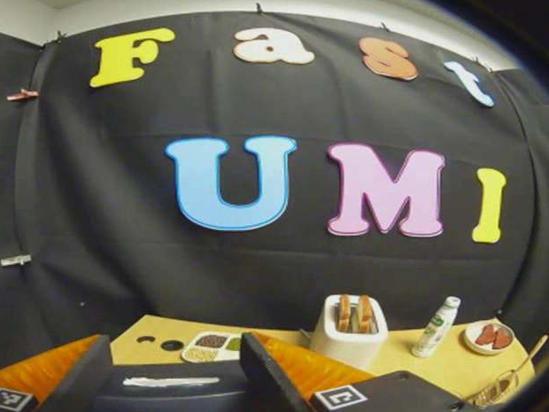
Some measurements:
Operator: Verify: the spot at (131, 131) has smaller depth from the camera than the spot at (314, 294).
A) Yes B) No
Robot: A)
Operator: Between the spot at (407, 152) and the spot at (95, 113), how far is it?
A) 42.7 centimetres B) 90.8 centimetres
Robot: B)
Operator: Can you tell how far the spot at (95, 113) is from the camera?
A) 14.9 centimetres B) 65.7 centimetres C) 31.3 centimetres
Robot: B)
Operator: Given 51 centimetres, is the spot at (407, 152) nearer the camera than that?
A) No B) Yes
Robot: A)
Operator: What is the depth value of the spot at (24, 104)?
A) 97.9 centimetres B) 60.6 centimetres
Robot: B)
Operator: Depth to the spot at (92, 133), please.
A) 93.8 centimetres B) 66.4 centimetres
Robot: B)
